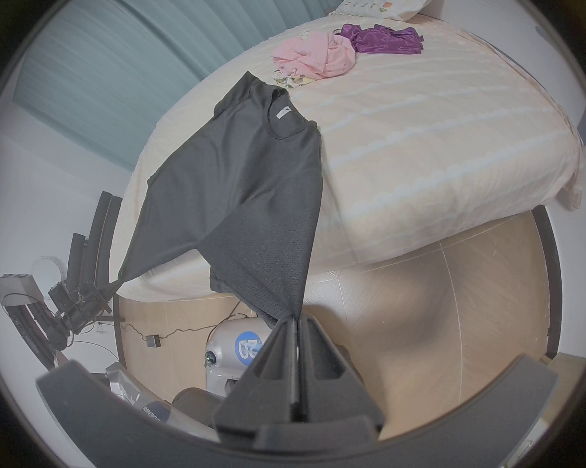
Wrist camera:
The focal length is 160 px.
Quick one: pixel (363,246) nearer the lens than pixel (399,162)?
(A) No
(B) Yes
(A)

How far does pixel (407,357) lie from the point of view of this shot?
(A) 61 inches
(B) 16 inches
(C) 31 inches
(B)

depth from camera for pixel (384,218)
(A) 4 inches
(B) 8 inches
(C) 2 inches
(B)

what depth is pixel (192,361) at
(A) 176 inches
(B) 96 inches
(C) 29 inches
(D) 52 inches
(C)

